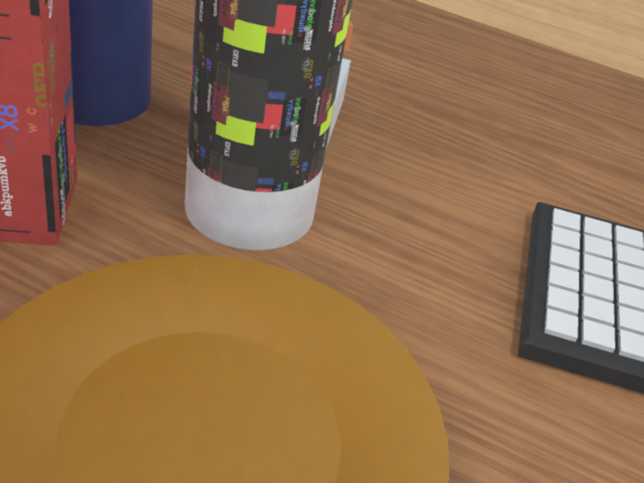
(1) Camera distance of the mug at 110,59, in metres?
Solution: ~0.499 m
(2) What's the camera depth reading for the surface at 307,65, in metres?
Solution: ~0.387 m
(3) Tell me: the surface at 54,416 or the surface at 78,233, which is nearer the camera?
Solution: The surface at 54,416
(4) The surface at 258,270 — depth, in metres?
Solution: ~0.419 m
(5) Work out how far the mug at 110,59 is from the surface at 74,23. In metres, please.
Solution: ~0.031 m
